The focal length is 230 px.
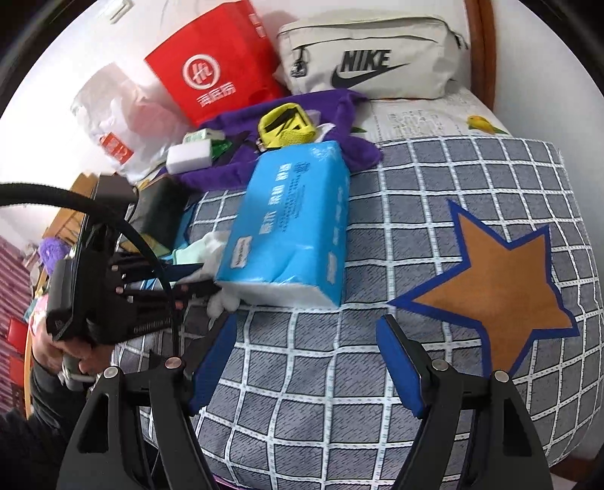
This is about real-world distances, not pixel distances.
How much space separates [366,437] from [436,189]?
23.9 centimetres

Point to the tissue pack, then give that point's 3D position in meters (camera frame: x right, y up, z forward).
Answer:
(290,234), at (-0.011, 0.016, 0.166)

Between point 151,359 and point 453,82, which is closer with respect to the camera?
point 151,359

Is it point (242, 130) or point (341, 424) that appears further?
point (242, 130)

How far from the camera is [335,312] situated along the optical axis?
7.22 inches

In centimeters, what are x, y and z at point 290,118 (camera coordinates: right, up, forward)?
(-2.4, 20.5, 30.0)

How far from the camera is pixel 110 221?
0.327 feet

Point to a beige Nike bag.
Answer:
(373, 62)

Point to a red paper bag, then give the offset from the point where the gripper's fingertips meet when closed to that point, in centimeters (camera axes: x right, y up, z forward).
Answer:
(219, 72), offset (-17.3, 39.8, 19.4)

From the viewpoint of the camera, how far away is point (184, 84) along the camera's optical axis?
343mm

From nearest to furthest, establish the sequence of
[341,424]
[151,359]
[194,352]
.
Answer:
[194,352] < [341,424] < [151,359]

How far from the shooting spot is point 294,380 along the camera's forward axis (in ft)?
0.548

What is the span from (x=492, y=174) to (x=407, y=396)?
258 mm

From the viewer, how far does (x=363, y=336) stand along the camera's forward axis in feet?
0.537

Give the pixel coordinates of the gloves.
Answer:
(205,251)

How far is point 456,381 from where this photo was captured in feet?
0.195

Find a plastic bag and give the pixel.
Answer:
(113,113)

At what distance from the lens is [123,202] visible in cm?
10.3

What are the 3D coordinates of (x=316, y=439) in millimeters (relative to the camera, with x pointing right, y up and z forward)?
(7, -134, 131)

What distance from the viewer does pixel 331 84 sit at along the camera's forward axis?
1.070 ft

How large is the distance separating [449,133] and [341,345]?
0.310 meters
